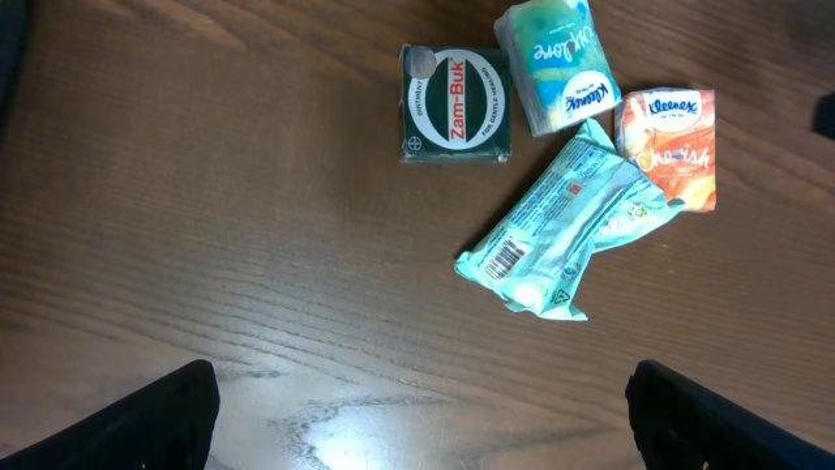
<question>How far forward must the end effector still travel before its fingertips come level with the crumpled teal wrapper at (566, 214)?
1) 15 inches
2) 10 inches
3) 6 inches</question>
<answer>3) 6 inches</answer>
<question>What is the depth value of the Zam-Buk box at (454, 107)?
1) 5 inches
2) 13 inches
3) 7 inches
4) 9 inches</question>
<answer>4) 9 inches</answer>
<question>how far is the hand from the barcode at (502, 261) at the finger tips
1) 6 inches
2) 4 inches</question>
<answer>1) 6 inches</answer>
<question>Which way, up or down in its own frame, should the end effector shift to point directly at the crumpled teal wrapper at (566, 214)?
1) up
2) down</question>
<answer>2) down</answer>
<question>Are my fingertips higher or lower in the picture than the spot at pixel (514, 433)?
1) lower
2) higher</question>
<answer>2) higher</answer>
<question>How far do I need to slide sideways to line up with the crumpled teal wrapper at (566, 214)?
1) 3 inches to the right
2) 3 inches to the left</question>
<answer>1) 3 inches to the right</answer>
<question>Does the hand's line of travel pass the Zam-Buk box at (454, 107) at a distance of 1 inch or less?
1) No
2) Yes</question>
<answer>1) No</answer>
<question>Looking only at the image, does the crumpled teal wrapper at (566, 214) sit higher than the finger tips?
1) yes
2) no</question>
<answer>1) yes</answer>
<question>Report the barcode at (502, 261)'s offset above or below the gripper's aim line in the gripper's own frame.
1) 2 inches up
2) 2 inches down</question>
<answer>2) 2 inches down</answer>
